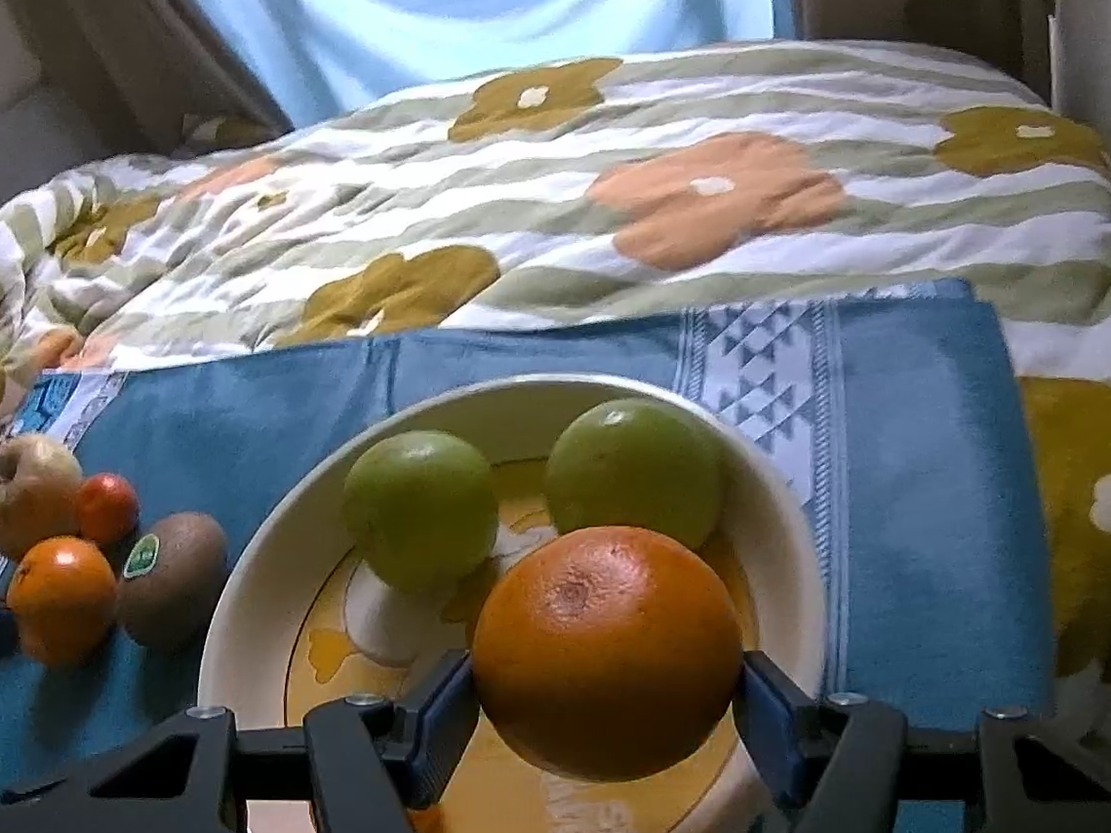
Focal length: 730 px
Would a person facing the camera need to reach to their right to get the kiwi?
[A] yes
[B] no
A
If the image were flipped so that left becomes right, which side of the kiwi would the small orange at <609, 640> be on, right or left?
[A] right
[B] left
B
